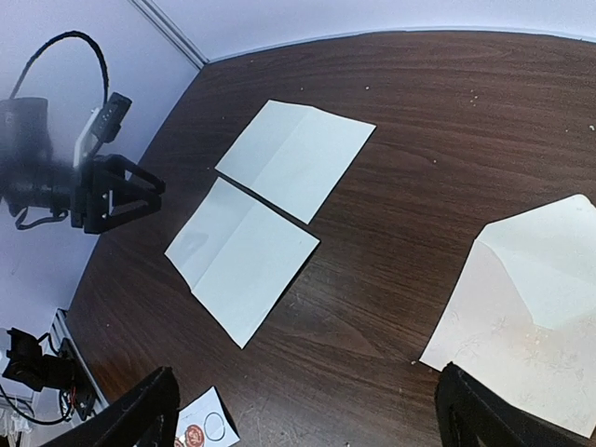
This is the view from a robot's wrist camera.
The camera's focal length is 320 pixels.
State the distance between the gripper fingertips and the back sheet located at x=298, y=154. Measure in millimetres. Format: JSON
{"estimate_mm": 329}
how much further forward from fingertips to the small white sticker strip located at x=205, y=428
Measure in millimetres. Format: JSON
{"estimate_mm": 104}
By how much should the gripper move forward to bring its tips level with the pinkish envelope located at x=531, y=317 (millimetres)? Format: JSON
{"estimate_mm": 85}
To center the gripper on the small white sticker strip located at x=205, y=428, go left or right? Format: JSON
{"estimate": "left"}
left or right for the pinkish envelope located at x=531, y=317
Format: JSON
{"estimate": "right"}
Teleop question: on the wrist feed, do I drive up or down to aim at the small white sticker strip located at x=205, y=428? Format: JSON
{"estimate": "down"}
